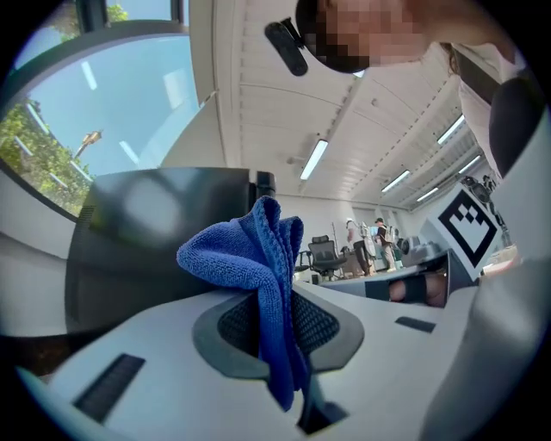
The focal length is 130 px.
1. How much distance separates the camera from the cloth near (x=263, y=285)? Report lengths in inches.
3.0 inches
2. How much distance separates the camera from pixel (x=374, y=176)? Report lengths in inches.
137.1 inches
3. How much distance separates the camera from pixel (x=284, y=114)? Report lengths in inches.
81.2 inches
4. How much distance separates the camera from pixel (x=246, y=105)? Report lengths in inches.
72.3 inches
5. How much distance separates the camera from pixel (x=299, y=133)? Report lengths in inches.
95.5 inches
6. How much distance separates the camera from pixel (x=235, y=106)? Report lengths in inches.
71.5 inches
